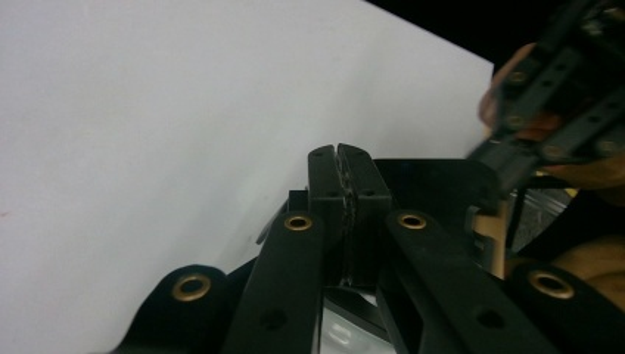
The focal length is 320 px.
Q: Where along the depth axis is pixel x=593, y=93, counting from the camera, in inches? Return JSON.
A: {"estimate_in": 6.3}
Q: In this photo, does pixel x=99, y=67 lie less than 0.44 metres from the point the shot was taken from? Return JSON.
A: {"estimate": true}
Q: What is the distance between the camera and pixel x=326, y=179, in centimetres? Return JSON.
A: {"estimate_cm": 9.5}
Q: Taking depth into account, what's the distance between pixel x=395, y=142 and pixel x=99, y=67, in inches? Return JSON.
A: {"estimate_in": 11.3}
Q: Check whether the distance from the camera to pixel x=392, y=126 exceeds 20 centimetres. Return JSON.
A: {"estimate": true}
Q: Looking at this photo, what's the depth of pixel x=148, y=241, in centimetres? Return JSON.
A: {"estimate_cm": 21.5}
